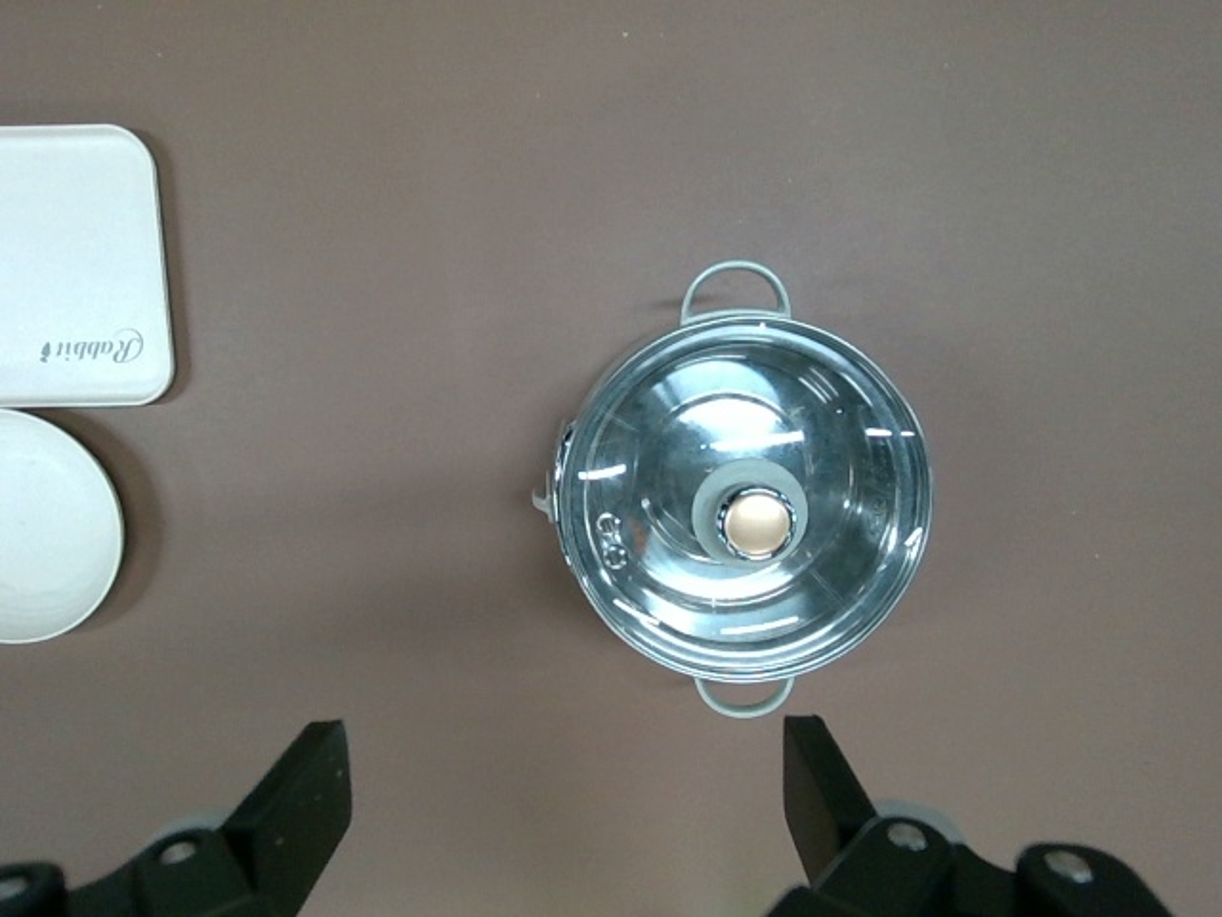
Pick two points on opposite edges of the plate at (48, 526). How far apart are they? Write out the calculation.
True span ≈ 17.3 cm
Opposite edges: (63, 430), (63, 633)
Span in the image = 633 - 430 = 203 px
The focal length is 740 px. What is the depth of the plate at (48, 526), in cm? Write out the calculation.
Distance = focal length * true span / span in the image = 740 * 17.3 / 203 = 63.1 cm
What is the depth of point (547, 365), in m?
0.600
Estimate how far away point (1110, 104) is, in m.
0.558
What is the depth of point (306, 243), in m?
0.593
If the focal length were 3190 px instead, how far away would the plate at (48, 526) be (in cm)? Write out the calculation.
Distance = focal length * true span / span in the image = 3190 * 17.3 / 203 = 271.9 cm
